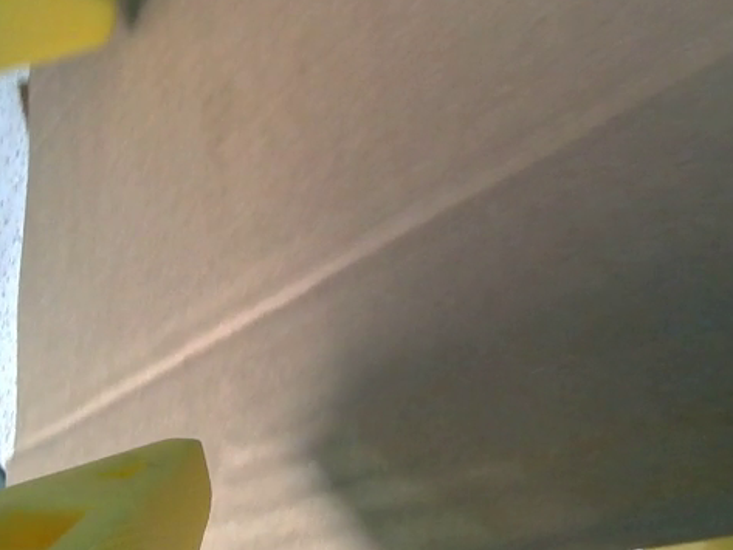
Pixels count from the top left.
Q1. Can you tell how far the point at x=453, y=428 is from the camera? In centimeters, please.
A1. 9.5

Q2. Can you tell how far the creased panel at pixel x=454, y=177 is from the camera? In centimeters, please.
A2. 9.6

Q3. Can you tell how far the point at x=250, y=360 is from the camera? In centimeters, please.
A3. 12.8

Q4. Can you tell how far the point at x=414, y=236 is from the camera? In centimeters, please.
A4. 10.1

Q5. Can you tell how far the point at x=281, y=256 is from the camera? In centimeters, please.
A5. 12.3

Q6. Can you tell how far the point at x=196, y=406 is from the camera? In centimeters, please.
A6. 14.0

